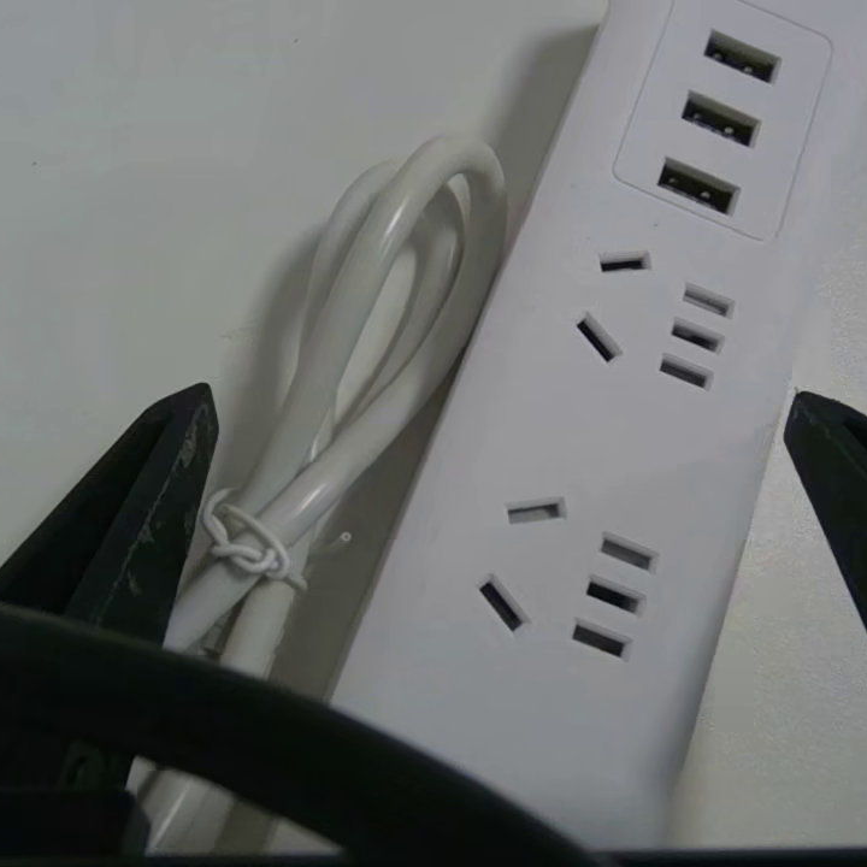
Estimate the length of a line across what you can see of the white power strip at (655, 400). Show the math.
True size ~ 4.7 cm
Edge pixels: (468, 349), (773, 432)
Size in pixels = sqrt((773 - 468)**2 + (432 - 349)**2) = 316 px
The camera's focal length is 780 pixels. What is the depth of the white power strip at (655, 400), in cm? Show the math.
Distance from the camera = focal length * true size / size in pixels = 780 * 4.7 / 316 = 11.6 cm
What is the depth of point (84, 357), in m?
0.14
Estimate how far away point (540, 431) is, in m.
0.11
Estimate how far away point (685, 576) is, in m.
0.11
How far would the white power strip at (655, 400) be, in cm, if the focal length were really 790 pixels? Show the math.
Distance from the camera = focal length * true size / size in pixels = 790 * 4.7 / 316 = 11.8 cm
